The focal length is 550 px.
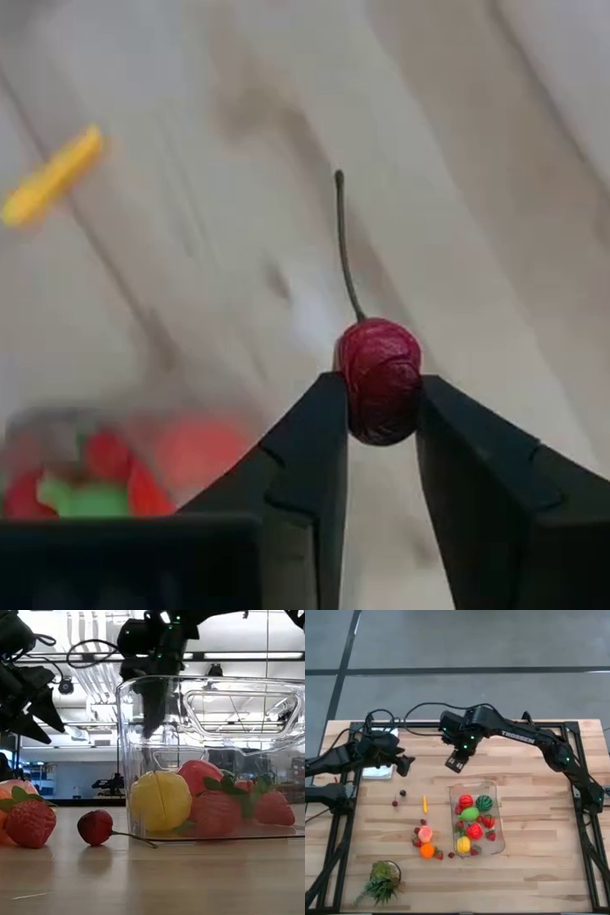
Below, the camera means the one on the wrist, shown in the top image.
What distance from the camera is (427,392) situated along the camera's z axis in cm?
9.5

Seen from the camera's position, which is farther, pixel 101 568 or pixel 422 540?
pixel 422 540

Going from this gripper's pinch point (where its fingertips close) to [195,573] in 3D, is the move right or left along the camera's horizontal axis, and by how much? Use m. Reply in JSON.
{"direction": "left", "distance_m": 0.025}

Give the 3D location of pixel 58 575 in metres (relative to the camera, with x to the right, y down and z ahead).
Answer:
(-0.016, 0.017, 0.036)

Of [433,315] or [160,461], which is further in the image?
[160,461]

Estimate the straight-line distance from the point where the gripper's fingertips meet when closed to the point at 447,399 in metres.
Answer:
0.02

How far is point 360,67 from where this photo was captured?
0.788 ft

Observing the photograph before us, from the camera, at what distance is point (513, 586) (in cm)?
6.2

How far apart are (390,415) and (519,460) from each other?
36 mm

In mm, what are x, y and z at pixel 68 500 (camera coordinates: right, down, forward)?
(-109, 91, 263)

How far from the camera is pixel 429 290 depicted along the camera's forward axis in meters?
0.25

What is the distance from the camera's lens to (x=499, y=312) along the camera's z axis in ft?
0.79

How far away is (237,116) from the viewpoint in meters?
0.26

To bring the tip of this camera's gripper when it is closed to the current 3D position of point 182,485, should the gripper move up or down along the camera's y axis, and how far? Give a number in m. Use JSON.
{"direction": "down", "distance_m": 0.074}

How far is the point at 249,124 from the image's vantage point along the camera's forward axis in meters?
0.25

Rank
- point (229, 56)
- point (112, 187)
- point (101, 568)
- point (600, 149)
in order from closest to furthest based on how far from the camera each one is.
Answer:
point (101, 568) < point (600, 149) < point (229, 56) < point (112, 187)

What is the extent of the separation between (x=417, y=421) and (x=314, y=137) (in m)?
0.18

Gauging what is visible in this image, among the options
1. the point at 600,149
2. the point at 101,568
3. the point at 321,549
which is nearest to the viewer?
the point at 101,568

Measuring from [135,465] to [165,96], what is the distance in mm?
179

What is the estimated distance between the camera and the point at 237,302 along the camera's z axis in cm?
26.6

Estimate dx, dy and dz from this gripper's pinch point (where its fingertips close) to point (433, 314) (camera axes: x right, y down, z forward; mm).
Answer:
(40, -14, 139)

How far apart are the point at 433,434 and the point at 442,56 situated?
0.20m

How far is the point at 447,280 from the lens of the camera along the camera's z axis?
24.4 centimetres

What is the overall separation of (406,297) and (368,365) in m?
0.15

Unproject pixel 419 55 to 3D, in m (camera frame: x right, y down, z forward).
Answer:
(0.050, -0.108, 0.234)

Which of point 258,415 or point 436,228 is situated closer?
point 436,228

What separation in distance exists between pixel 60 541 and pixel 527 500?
47 mm
